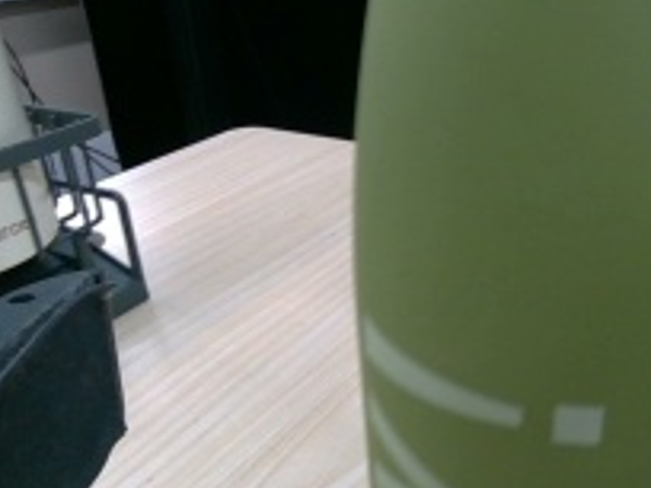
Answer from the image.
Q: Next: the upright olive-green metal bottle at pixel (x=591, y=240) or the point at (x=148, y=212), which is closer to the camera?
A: The upright olive-green metal bottle at pixel (x=591, y=240) is closest.
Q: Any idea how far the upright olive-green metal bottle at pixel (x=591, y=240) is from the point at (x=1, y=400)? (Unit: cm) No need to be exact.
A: Estimated: 6 cm.
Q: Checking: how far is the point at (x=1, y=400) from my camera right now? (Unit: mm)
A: I'd estimate 71 mm.
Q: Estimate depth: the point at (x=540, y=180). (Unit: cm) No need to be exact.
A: Close to 7 cm.
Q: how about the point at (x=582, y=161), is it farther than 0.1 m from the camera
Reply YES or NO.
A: NO.
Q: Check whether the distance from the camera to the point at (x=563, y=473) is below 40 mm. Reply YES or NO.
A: NO.
